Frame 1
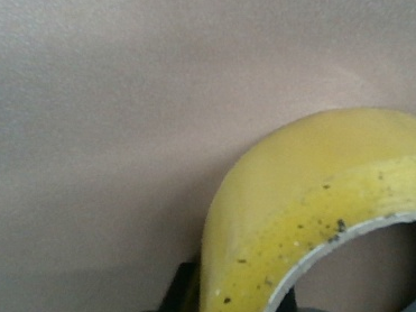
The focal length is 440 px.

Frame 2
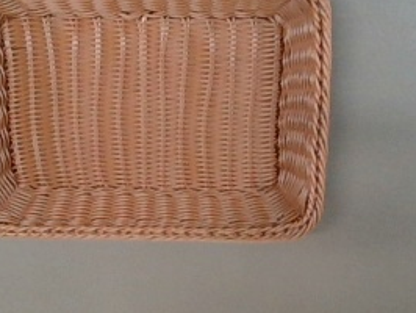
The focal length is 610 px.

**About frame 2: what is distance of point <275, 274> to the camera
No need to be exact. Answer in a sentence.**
By my estimate, point <275, 274> is 26 inches from the camera.

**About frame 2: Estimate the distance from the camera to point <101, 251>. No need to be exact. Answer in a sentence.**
Point <101, 251> lies at roughly 25 inches from the camera.

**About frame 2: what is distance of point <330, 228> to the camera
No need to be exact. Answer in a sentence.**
The depth of point <330, 228> is 25 inches.

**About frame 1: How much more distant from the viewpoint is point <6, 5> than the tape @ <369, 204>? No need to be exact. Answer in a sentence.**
With the tape @ <369, 204> set to zero depth, point <6, 5> sits at 1 inch.

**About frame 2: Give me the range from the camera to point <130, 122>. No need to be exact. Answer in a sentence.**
Point <130, 122> has a depth from the camera of 24 inches.

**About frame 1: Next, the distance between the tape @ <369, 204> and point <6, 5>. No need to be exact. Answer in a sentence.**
The Euclidean distance from the tape @ <369, 204> to point <6, 5> measures 5 inches.

